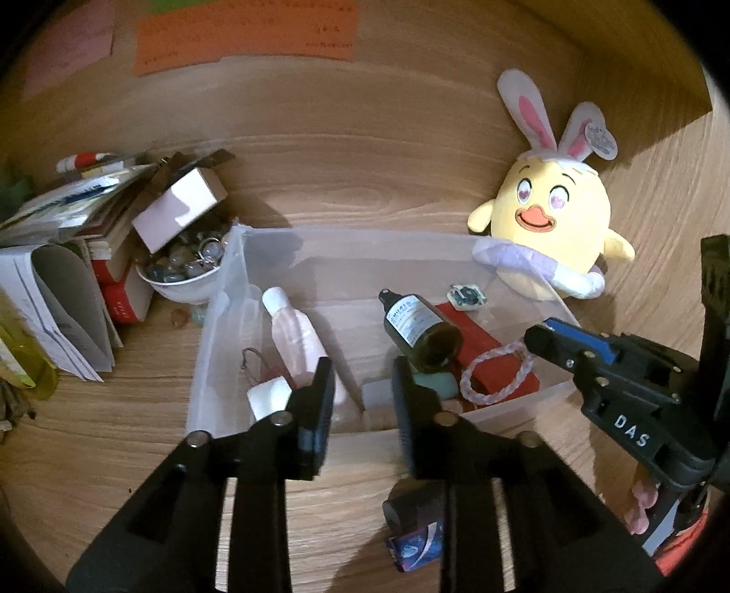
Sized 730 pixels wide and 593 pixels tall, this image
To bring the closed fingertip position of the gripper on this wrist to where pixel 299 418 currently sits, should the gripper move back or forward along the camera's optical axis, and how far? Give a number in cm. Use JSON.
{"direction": "back", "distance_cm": 4.9}

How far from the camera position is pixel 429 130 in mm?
259

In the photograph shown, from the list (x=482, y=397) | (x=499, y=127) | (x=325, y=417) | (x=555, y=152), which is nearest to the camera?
(x=325, y=417)

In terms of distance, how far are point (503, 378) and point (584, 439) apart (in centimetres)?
12.2

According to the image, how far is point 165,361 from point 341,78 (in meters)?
0.292

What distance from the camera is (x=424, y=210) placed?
0.332 m

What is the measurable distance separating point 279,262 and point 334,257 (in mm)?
45

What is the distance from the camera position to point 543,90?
0.232m

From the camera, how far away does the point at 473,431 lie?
72 mm

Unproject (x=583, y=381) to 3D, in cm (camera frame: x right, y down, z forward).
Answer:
(10.5, 4.1, 9.9)

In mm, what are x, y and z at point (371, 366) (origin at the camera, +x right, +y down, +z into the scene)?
(5, 56, 213)

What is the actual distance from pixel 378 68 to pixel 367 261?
18.9cm

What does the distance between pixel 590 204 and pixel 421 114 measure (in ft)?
0.666

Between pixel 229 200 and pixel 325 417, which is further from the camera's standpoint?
pixel 229 200

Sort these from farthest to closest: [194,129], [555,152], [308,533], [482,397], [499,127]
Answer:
[499,127], [555,152], [194,129], [482,397], [308,533]

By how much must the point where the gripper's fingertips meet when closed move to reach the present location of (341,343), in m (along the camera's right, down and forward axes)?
(-0.019, 0.005, 0.095)

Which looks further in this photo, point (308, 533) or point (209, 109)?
point (209, 109)

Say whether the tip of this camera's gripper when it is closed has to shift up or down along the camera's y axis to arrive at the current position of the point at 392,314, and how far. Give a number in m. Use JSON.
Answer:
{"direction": "up", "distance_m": 0.021}

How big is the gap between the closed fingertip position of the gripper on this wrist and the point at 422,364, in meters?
0.067

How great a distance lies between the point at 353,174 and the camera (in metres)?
0.276

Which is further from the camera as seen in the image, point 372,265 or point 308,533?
point 372,265

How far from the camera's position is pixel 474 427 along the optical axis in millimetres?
74

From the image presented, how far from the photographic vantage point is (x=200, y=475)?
0.168ft

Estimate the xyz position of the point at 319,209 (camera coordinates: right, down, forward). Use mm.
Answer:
(-49, -93, 292)

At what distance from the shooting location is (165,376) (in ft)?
0.569

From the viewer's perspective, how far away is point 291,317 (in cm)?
21.0

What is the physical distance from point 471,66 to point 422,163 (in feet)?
0.442
